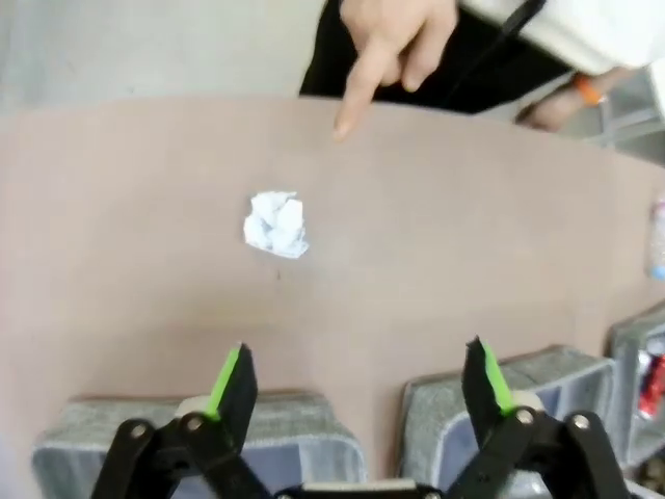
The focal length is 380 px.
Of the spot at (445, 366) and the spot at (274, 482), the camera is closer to the spot at (274, 482).
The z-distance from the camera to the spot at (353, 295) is 0.413 m.
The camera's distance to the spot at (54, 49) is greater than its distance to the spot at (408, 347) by 0.444 m.
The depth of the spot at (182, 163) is 0.328 m.
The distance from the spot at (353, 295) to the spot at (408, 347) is 0.104 m.
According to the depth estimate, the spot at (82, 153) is 0.286 m from the camera.
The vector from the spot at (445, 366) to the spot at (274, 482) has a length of 0.265 m.
